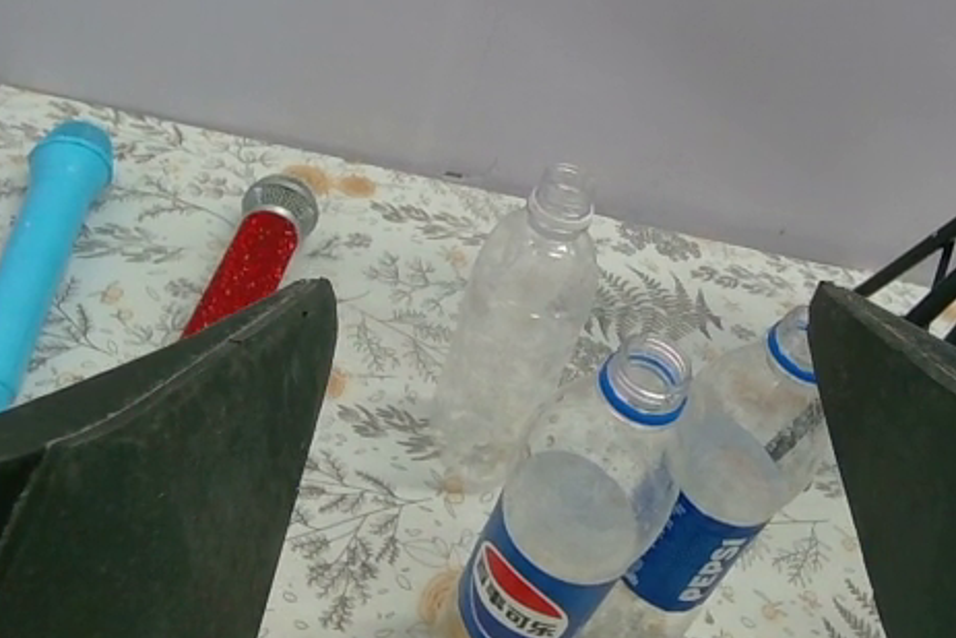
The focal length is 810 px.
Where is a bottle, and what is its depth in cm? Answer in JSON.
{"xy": [529, 296], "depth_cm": 39.7}
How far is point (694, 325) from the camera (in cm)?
65.6
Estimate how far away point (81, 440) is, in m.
0.08
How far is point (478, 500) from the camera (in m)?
0.47
